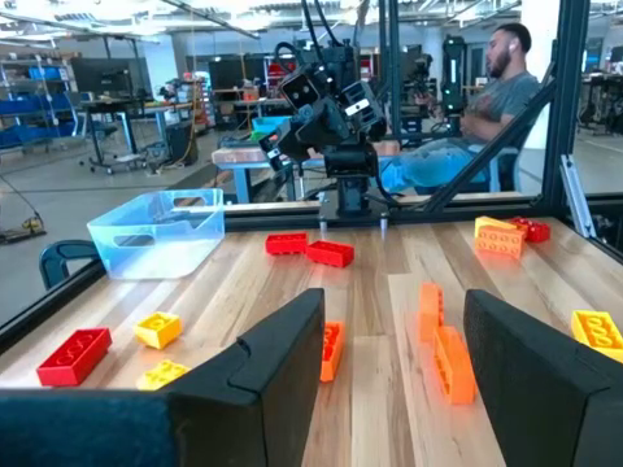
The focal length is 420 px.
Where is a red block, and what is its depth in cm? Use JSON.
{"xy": [65, 370], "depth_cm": 37.0}
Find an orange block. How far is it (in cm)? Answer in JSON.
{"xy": [452, 356], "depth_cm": 35.3}
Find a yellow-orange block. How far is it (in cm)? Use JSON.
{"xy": [596, 331], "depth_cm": 38.7}
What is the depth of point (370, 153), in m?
0.705
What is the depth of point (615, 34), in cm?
395.2
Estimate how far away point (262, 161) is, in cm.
175.9
